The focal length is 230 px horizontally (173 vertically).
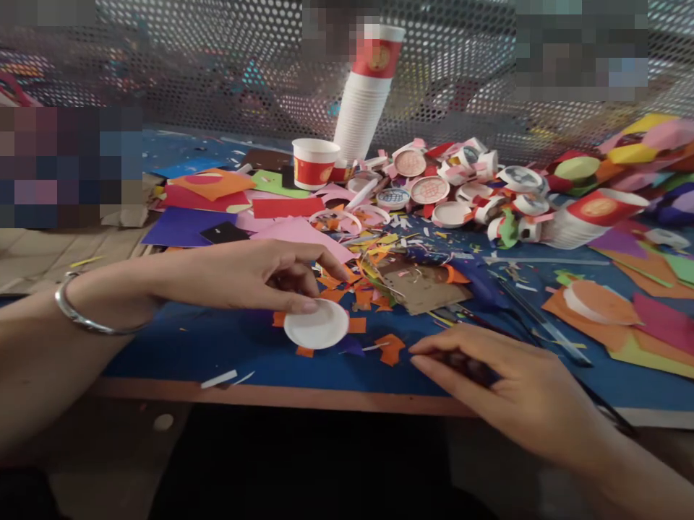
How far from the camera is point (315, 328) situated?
19.4 cm

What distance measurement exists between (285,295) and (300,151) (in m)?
0.287

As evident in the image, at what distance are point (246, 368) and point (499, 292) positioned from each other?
0.286 meters

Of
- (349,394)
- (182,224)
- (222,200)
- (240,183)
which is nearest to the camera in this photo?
(349,394)

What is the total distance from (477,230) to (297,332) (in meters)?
0.351

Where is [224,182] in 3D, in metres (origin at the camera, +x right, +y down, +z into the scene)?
(-0.190, -0.158, 0.341)

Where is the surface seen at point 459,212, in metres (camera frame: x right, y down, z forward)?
(0.167, -0.096, 0.382)

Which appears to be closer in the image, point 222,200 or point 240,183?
point 222,200

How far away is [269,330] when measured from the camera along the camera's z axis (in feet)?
0.690

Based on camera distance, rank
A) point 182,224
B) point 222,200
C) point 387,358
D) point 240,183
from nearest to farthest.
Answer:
point 387,358 → point 182,224 → point 222,200 → point 240,183

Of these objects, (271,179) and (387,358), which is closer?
(387,358)

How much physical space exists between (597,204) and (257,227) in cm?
45.0

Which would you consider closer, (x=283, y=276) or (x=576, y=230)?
(x=283, y=276)

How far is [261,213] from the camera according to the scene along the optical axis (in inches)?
12.57

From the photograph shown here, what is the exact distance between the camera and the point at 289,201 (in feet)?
1.145

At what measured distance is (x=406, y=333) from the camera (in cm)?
24.2

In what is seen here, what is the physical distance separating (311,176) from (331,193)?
0.153 feet

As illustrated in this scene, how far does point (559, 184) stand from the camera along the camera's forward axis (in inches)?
20.96

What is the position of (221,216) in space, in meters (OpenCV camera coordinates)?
(-0.163, -0.075, 0.285)

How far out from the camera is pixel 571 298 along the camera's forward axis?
1.058ft

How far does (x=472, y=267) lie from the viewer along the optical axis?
30.9 centimetres

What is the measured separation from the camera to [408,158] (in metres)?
0.382

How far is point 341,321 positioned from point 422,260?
0.152 m
